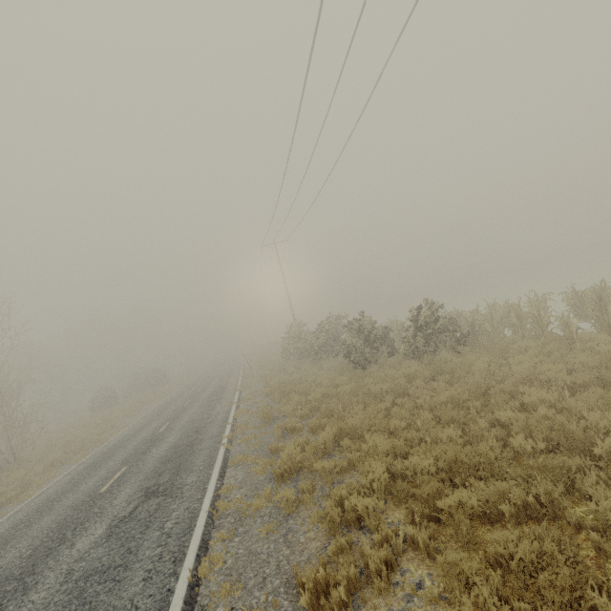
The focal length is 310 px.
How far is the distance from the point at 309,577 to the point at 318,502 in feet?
7.00

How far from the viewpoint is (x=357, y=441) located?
8.02 meters

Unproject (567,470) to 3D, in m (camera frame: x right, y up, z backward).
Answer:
(4.10, -2.58, -4.78)

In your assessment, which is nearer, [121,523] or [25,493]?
[121,523]

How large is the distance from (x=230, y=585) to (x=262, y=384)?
17360mm

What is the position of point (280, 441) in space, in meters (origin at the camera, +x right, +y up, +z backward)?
(-0.81, -4.36, -9.78)

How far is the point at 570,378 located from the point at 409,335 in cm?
700

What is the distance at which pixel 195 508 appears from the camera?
6836 millimetres

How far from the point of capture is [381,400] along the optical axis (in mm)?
10703

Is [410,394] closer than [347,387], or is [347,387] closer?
[410,394]

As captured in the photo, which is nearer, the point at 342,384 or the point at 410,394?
the point at 410,394

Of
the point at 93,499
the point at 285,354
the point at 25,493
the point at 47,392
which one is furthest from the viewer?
the point at 47,392

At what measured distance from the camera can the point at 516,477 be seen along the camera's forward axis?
4.59 metres

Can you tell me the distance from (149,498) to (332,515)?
18.2 feet

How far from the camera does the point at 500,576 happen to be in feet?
12.2

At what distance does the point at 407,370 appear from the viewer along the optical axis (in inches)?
479

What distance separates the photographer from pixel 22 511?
9953mm

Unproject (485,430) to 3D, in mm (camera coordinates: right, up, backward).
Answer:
(3923, -2716, -6660)

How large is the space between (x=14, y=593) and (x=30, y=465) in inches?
594

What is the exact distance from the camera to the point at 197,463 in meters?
9.47

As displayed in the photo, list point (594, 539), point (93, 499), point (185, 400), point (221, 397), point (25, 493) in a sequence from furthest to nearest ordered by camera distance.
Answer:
point (185, 400), point (221, 397), point (25, 493), point (93, 499), point (594, 539)
